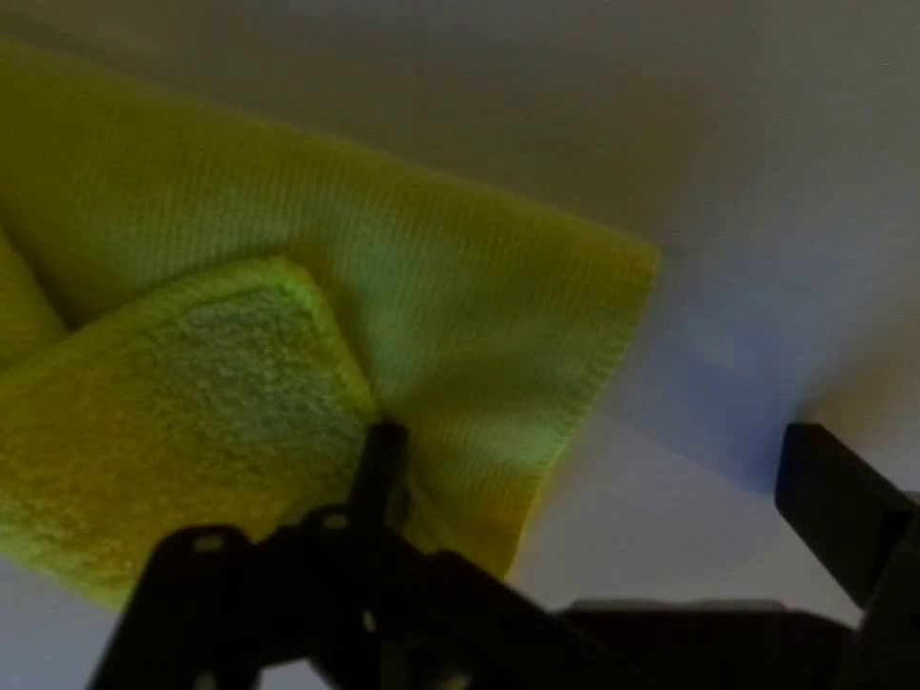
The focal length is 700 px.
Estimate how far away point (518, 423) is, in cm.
14.7
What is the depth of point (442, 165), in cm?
14.2
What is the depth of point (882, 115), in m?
0.138
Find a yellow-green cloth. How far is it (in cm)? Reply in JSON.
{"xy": [440, 259], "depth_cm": 13.5}
